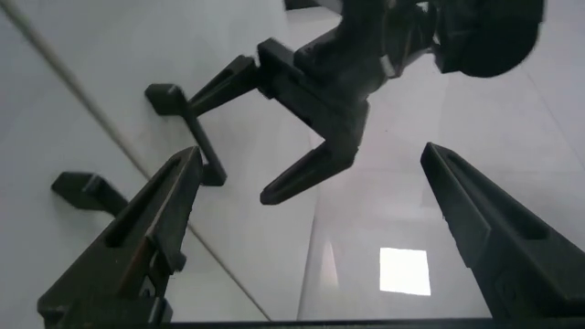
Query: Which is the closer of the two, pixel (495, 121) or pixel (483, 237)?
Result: Pixel (483, 237), I think.
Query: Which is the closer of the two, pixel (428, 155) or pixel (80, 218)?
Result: Pixel (428, 155), I think.
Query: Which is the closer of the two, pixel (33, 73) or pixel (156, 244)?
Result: Pixel (156, 244), I think.
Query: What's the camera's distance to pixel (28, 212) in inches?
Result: 5.6 in from the camera.
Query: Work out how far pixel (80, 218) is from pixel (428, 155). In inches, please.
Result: Around 7.3 in, point to point.
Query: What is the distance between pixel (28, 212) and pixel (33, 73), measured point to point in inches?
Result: Estimated: 2.6 in.
